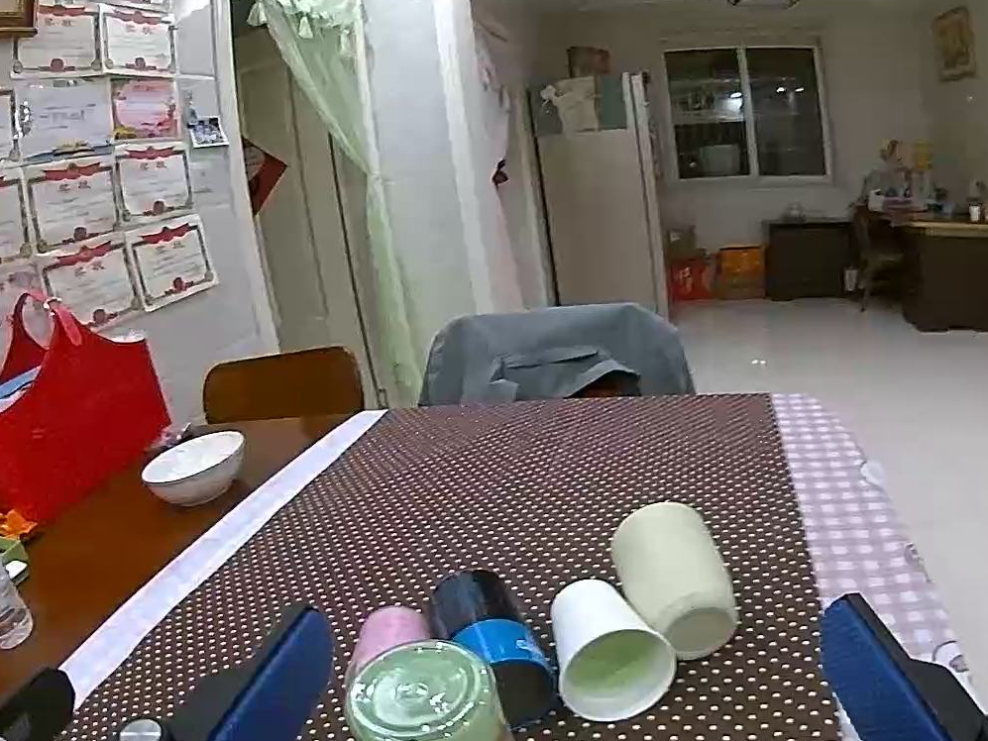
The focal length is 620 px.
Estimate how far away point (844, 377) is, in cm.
289.0
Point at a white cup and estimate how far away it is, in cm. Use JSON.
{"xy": [613, 663], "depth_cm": 37.0}
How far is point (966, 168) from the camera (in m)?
3.485
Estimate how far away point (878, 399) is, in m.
2.610
